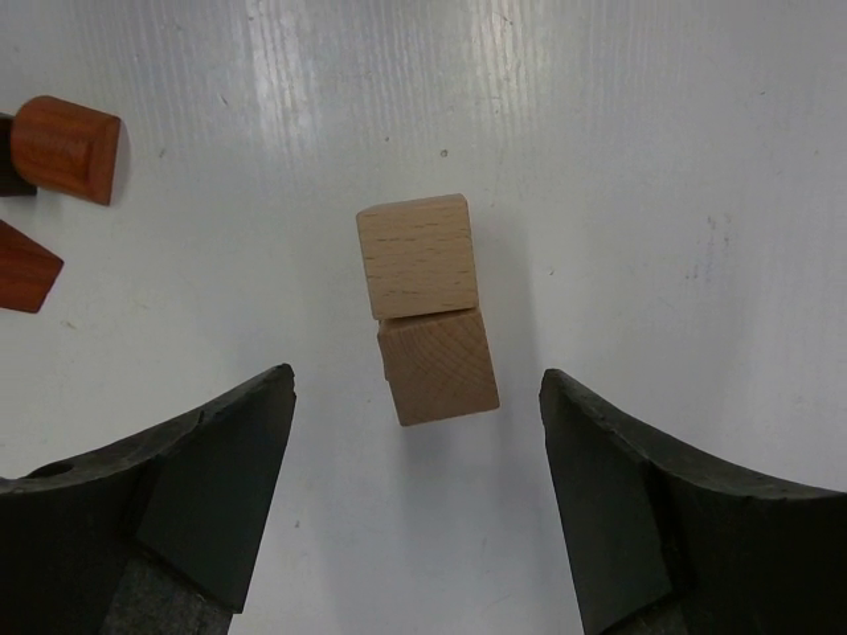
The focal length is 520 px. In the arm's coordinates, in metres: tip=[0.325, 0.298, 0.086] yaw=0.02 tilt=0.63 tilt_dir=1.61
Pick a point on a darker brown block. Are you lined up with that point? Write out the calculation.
Darker brown block: at (62, 139)
Where the gripper would land, going straight down: (415, 379)
Offset right in the picture ~ -0.133 m
Offset up in the picture ~ 0.071 m
Picture right, in the arm's axes = (cos(yaw), sin(yaw)) = (cos(0.02), sin(0.02)) = (1.000, 0.020)
Picture up, in the arm's axes = (-sin(yaw), cos(yaw)) = (-0.020, 1.000)
Move = offset right * picture right + offset up * picture up = -0.133 * (1.000, 0.020) + 0.071 * (-0.020, 1.000) = (-0.134, 0.068) m
New position = tip + move = (0.325, 0.298) + (-0.134, 0.068) = (0.191, 0.366) m
Length of the move = sqrt((-0.134)**2 + 0.068**2) = 0.150 m
Lined up (within 0.02 m)? 0.150 >= 0.02, so no
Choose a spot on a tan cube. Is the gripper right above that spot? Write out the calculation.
Tan cube: at (416, 241)
Where the gripper would land, going straight down: (415, 379)
Offset right in the picture ~ 0.001 m
Offset up in the picture ~ 0.039 m
Picture right, in the arm's axes = (cos(yaw), sin(yaw)) = (cos(0.02), sin(0.02)) = (1.000, 0.020)
Picture up, in the arm's axes = (-sin(yaw), cos(yaw)) = (-0.020, 1.000)
Move = offset right * picture right + offset up * picture up = 0.001 * (1.000, 0.020) + 0.039 * (-0.020, 1.000) = (0.000, 0.039) m
New position = tip + move = (0.325, 0.298) + (0.000, 0.039) = (0.325, 0.337) m
Length of the move = sqrt(0.000**2 + 0.039**2) = 0.039 m
Lined up (within 0.02 m)? 0.039 >= 0.02, so no
